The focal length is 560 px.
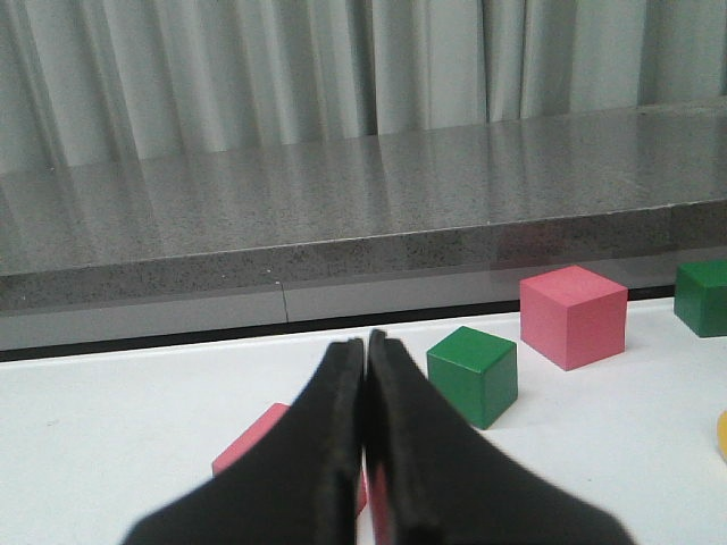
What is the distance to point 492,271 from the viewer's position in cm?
55.5

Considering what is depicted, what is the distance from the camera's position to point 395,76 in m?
1.104

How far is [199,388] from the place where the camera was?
49.9 centimetres

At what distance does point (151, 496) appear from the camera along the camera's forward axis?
382mm

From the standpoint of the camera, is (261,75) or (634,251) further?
(261,75)

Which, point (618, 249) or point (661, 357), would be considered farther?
point (618, 249)

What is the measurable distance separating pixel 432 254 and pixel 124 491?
0.321m

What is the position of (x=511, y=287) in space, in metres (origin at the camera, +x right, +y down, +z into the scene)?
(0.149, 0.041, 0.563)

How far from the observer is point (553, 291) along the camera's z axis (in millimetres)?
469

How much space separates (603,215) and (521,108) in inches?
25.64

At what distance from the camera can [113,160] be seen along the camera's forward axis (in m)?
1.179

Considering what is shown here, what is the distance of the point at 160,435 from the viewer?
44.4 cm

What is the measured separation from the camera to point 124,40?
1.060 meters

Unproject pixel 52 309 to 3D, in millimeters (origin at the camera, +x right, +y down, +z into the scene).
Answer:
(-311, 62, 560)

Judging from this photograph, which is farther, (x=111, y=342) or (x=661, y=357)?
(x=111, y=342)

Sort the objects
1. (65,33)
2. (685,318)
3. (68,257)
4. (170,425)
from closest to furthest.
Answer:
(170,425) < (685,318) < (68,257) < (65,33)

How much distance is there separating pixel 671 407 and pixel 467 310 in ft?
0.689

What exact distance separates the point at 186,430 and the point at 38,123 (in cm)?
96.4

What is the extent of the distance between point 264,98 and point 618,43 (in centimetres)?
70.1

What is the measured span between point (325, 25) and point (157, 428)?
85.6cm

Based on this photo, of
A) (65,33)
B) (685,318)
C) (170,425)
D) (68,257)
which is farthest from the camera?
(65,33)

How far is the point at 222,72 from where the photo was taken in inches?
43.26

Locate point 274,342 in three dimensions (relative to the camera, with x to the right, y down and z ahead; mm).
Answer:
(-91, 96, 563)
